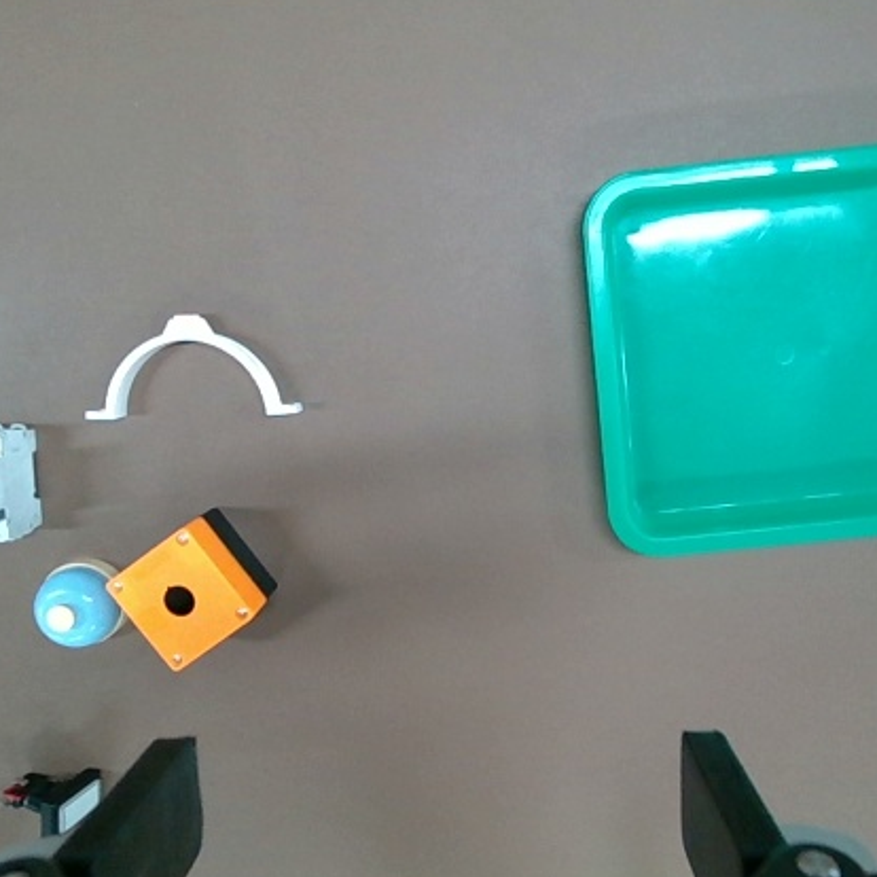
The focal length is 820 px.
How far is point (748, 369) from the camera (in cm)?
58.4
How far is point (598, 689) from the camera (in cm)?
62.8
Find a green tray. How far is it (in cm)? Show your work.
Position in the image: (839, 335)
Opposite edges: (828, 151), (866, 535)
Size in pixels = sqrt((866 - 828)**2 + (535 - 151)**2) = 386 px
True size ~ 26.3 cm
Distance from the camera = focal length * true size / size in pixels = 820 * 26.3 / 386 = 55.9 cm
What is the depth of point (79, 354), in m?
0.59
